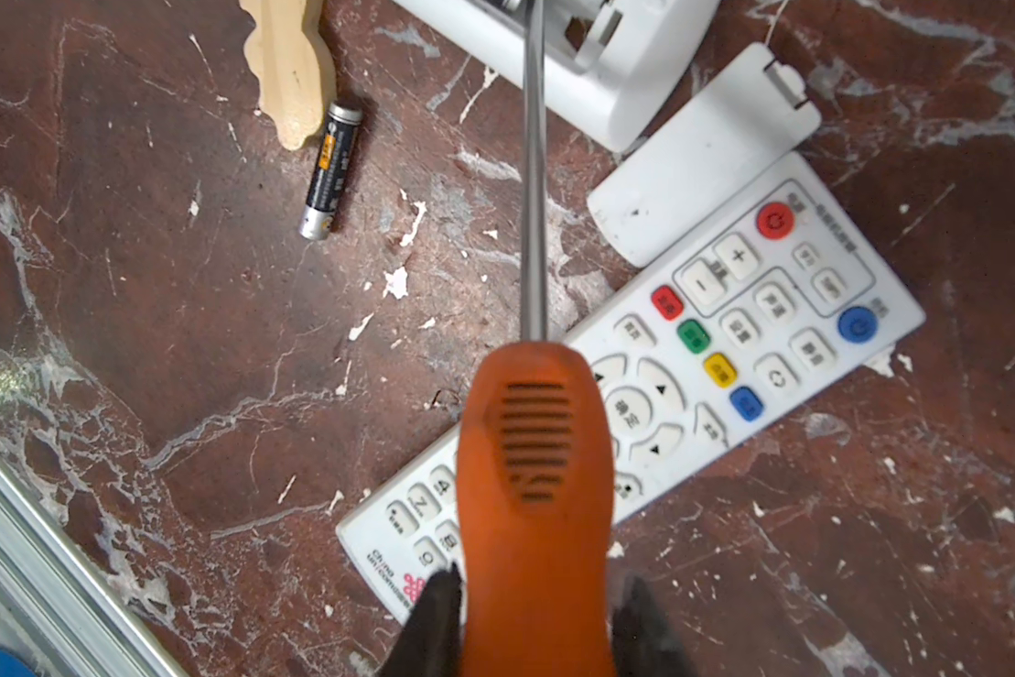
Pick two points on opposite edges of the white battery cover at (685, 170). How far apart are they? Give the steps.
Real span ~ 6.3 cm
Edge pixels: (604, 238), (799, 75)
Apparent span = sqrt((799 - 604)**2 + (238 - 75)**2) = 254 px
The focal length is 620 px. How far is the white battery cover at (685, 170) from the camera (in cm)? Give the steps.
Depth = focal length * real span / apparent span = 620 * 6.3 / 254 = 15.4 cm
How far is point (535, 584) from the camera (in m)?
0.073
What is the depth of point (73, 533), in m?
0.288
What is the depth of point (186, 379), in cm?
24.4
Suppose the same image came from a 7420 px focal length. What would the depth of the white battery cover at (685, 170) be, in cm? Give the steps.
Depth = focal length * real span / apparent span = 7420 * 6.3 / 254 = 184.0 cm
